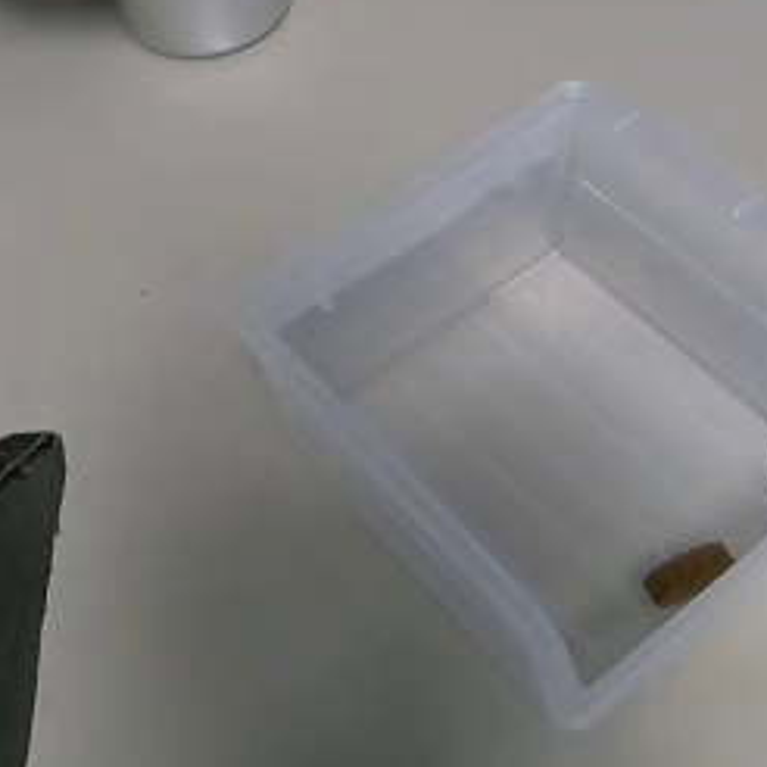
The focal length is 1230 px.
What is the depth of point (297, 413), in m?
0.267
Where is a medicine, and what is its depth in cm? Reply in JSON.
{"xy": [696, 569], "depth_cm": 25.1}
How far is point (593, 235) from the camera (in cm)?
29.7
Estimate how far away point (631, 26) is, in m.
0.349
